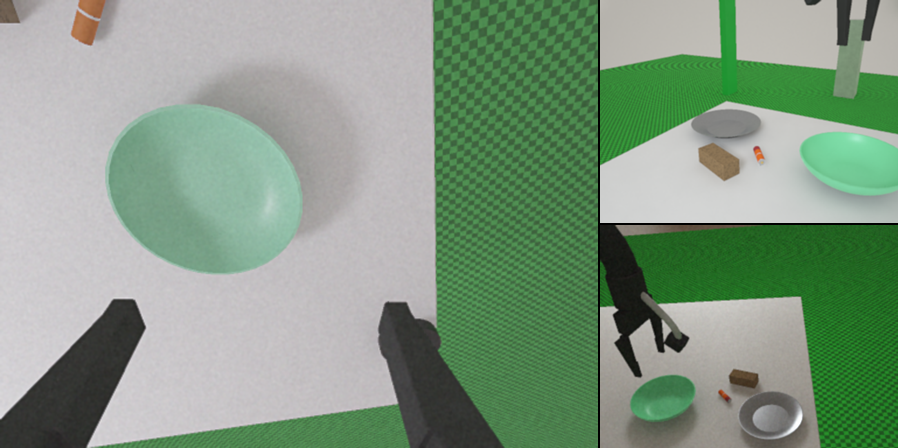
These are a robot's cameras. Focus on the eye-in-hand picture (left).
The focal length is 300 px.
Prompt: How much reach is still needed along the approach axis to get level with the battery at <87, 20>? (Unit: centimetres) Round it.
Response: 20 cm from the fingertips.

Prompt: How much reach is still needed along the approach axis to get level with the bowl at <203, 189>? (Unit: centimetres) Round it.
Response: 21 cm from the fingertips.

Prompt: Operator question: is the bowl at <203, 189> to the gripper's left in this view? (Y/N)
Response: Y

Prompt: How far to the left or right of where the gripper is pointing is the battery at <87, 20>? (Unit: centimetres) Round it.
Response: 14 cm left, roughly.

